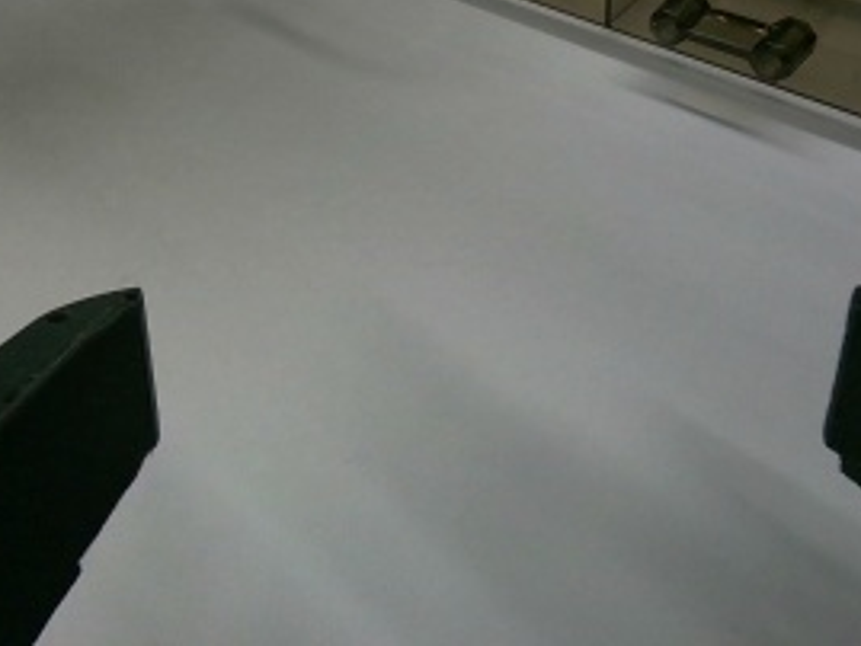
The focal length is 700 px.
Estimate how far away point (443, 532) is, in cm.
12.1
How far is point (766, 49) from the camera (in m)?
0.15
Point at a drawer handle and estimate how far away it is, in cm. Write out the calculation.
Pixel: (776, 46)
Edge pixels: (659, 6), (804, 56)
Size in the image = √((804 − 659)² + (56 − 6)²) = 153 px
True size ≈ 3.4 cm
Distance = focal length × true size ÷ size in the image = 700 × 3.4 ÷ 153 = 15.6 cm
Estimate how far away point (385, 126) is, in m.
0.19
